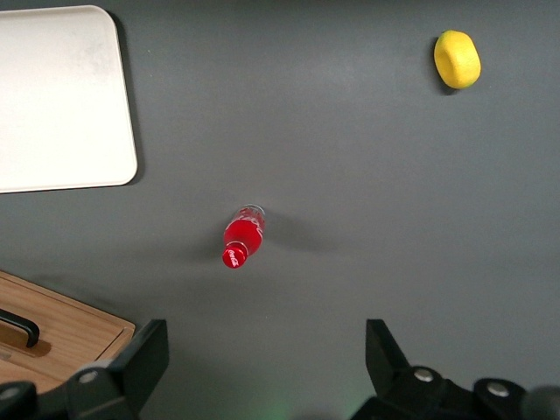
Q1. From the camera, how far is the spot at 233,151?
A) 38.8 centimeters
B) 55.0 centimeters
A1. B

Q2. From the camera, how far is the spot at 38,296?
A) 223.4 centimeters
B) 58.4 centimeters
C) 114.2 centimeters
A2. B

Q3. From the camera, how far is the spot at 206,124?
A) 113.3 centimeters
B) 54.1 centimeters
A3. B

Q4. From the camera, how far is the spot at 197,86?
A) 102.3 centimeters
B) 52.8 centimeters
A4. B

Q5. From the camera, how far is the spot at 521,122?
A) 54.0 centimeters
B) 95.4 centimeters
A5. A

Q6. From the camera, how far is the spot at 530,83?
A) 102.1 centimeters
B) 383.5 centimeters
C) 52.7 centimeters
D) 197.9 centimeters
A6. C

